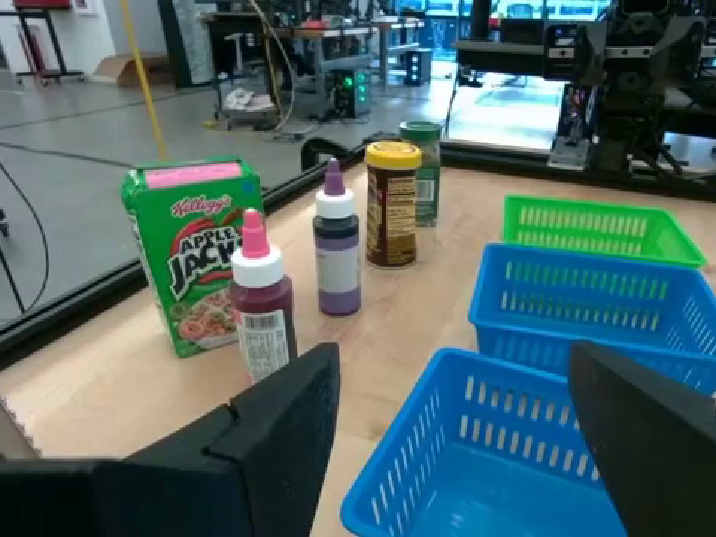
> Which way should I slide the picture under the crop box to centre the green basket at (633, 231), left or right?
Left
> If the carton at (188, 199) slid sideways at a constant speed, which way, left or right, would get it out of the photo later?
Right
